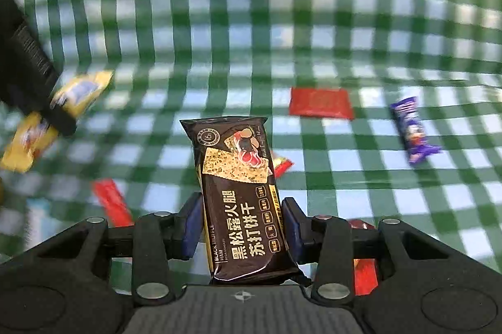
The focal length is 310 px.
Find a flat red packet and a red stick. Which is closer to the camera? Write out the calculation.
Flat red packet: at (320, 103), depth: about 38.0 cm
Red stick: at (110, 198), depth: about 27.3 cm
Compare the depths: 27.3 < 38.0
Closer: red stick
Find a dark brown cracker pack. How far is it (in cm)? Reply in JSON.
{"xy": [234, 166], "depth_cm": 14.8}
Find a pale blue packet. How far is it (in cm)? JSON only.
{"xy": [37, 216], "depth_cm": 25.7}
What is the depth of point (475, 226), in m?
0.22
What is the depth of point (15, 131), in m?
0.38
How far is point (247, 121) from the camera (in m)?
0.17
